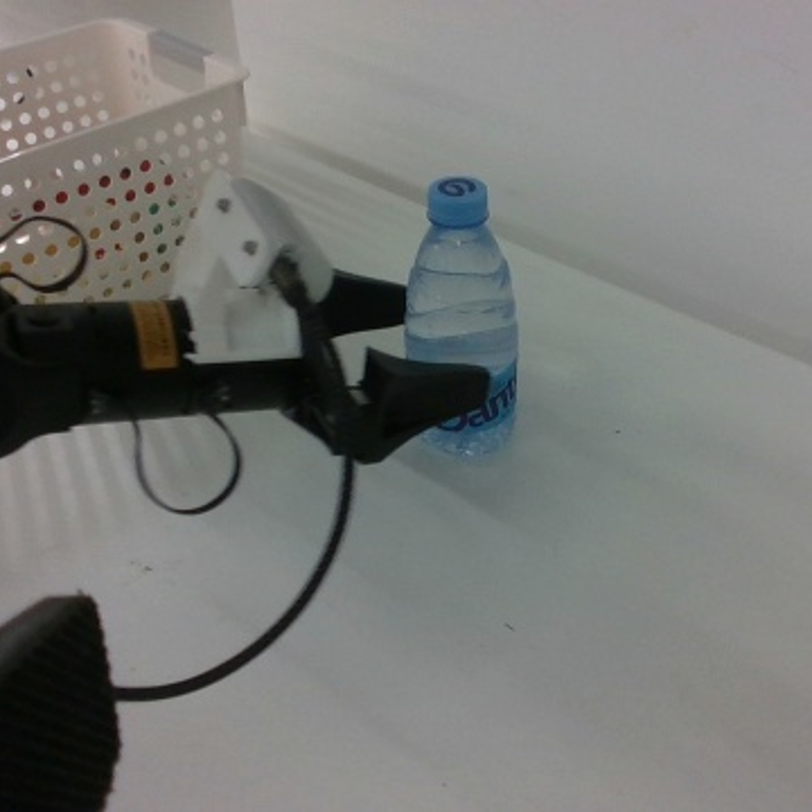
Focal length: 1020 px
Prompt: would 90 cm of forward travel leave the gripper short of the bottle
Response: no

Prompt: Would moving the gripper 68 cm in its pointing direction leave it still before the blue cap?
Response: no

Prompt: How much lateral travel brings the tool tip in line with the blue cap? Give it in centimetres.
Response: About 0.5 cm to the left.

